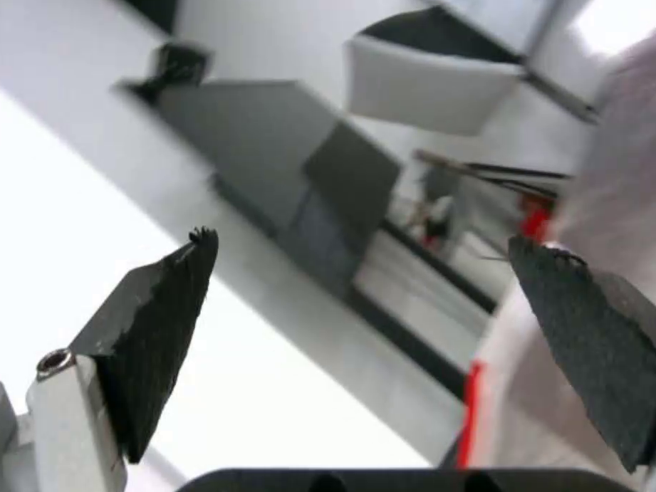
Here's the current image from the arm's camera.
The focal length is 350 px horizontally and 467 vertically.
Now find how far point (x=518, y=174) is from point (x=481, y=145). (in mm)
320 mm.

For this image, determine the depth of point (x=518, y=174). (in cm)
262.9 cm.

